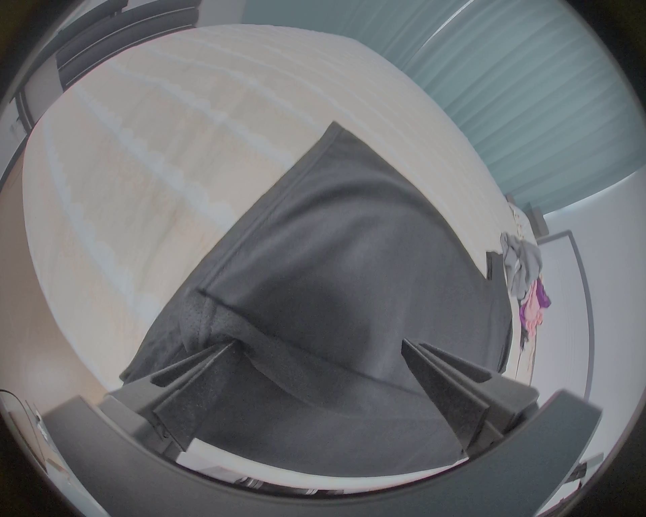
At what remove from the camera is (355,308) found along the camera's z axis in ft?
0.44

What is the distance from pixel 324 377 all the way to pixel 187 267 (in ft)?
0.39

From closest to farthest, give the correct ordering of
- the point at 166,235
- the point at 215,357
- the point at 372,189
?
the point at 215,357
the point at 166,235
the point at 372,189

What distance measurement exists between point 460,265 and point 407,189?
142 mm

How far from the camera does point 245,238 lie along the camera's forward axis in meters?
0.11

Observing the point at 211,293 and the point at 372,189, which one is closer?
the point at 211,293

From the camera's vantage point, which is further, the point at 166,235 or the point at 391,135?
the point at 391,135

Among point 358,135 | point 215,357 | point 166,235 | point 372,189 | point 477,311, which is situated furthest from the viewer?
point 477,311

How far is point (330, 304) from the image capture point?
0.13 metres

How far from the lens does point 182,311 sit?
86mm

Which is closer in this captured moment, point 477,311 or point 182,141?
point 182,141

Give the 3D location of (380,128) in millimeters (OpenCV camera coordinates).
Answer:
(93, -204, 229)

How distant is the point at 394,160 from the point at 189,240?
256 mm

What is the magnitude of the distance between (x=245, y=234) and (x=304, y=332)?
0.258 feet

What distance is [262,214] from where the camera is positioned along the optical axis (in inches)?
4.83

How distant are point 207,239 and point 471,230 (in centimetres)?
42.4

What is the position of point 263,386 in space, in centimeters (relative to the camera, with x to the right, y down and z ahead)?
(-3.7, 8.2, 9.3)

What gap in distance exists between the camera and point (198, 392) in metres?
0.05

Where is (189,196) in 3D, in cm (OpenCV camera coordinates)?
(-9.7, -4.5, 10.5)

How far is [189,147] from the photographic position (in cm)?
11.0

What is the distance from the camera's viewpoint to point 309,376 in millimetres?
107

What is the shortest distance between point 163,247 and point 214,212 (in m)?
0.04

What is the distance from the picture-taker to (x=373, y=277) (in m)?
0.15
